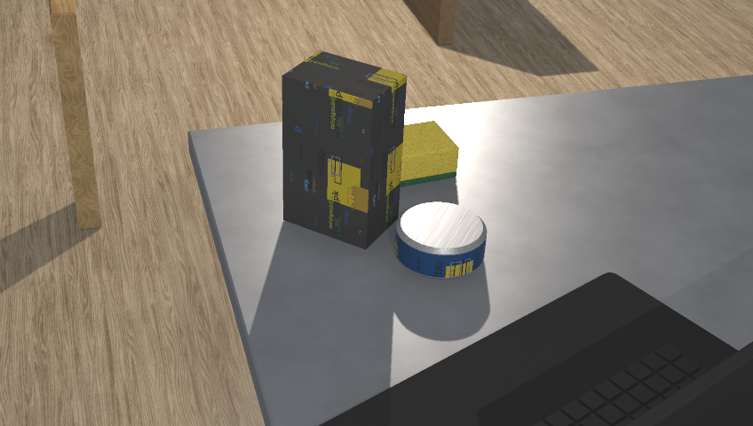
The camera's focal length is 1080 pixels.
The distance between the camera and point <380, 186> comes out to 1.006m.
Going straight from the can at pixel <439, 240> to the box at pixel <342, 147> covers 0.123m.
Going straight from point <290, 272> to point <422, 39> covers 2.452m.
